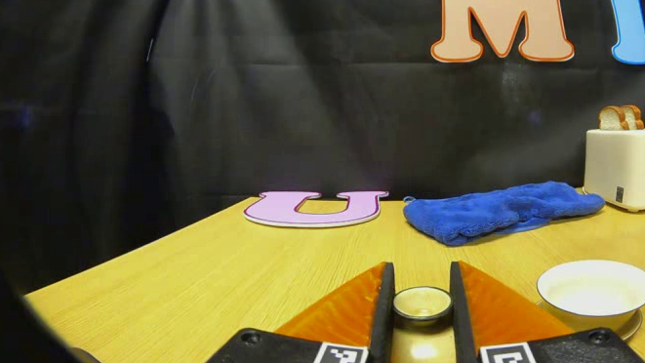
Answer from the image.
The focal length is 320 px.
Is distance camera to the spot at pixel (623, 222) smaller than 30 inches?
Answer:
Yes
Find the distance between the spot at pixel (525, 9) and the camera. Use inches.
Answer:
About 19.9 inches
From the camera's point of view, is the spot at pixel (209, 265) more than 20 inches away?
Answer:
No
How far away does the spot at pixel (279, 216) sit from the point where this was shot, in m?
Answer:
About 0.564 metres
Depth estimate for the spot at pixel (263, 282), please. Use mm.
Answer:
About 322 millimetres
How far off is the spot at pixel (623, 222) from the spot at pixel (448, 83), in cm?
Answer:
About 49.8 centimetres
